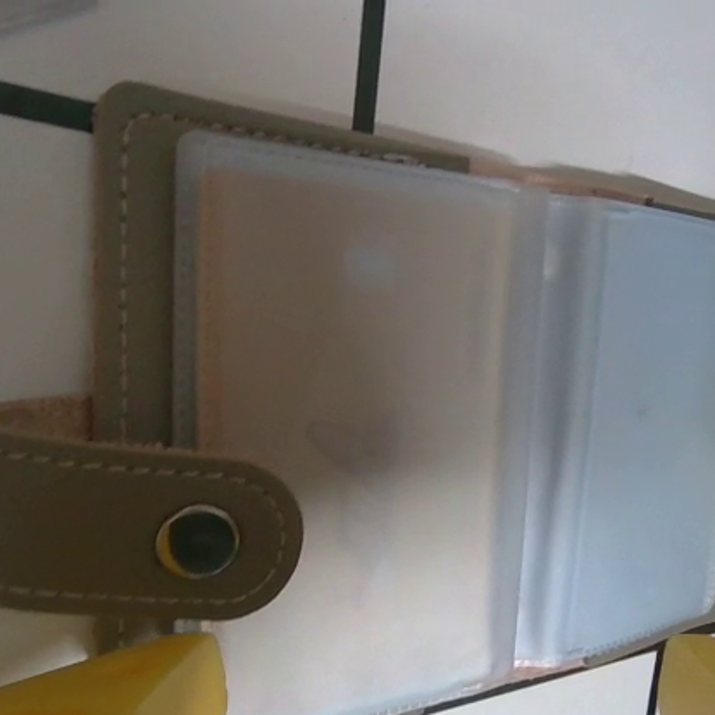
Must the jaws be moved left so they line up with the round metal snap at <197, 538>? Reply YES or NO.
YES
Vertically, in the tool's frame, how far is it from the tool tip's line to the round metal snap at <197, 538>, in centimetres?
Viewed through the wrist-mounted camera, the round metal snap at <197, 538> is displaced vertically from the gripper's boresight by 2.3 centimeters up.
